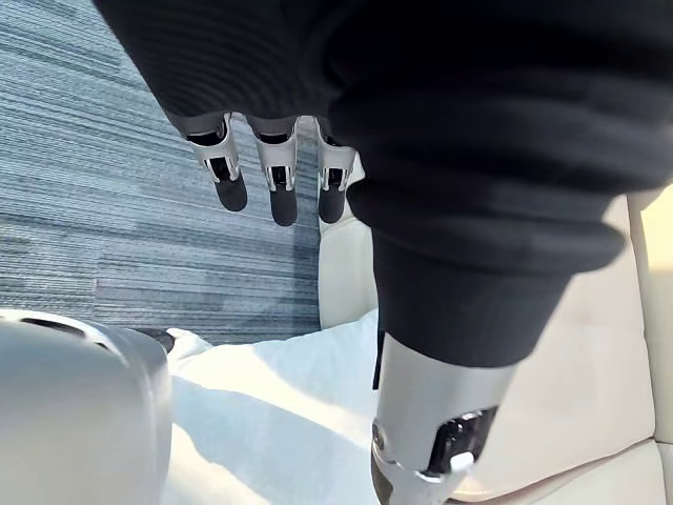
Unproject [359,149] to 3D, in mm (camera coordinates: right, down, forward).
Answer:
(3, -21, 61)

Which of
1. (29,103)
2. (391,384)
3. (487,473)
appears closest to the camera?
(391,384)

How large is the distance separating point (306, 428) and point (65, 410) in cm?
29.6

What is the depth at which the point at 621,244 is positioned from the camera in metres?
0.060

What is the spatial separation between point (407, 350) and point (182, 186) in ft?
2.154

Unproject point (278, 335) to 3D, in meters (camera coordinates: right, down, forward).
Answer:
(-0.139, 0.150, 0.656)

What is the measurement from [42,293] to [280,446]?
43.6 cm

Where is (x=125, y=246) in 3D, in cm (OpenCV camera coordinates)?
(-37.8, -2.7, 54.9)

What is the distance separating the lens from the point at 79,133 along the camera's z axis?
21.50 inches

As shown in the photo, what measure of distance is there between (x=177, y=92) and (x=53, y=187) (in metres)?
0.619

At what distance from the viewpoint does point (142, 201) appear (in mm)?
575

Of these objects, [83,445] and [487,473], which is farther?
[487,473]

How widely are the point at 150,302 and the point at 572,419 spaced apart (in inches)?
25.92

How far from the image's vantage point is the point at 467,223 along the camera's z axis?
0.053m

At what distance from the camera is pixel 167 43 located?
6.4cm

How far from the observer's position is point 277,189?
7.02 inches

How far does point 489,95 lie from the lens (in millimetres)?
45

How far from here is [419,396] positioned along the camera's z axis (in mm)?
72

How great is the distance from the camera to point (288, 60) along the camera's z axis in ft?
0.197

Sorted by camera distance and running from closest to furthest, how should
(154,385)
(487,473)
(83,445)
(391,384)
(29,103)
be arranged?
1. (391,384)
2. (83,445)
3. (154,385)
4. (487,473)
5. (29,103)

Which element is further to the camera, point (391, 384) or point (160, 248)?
point (160, 248)

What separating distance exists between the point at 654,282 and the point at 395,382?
0.829 metres

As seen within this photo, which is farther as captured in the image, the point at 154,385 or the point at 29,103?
the point at 29,103
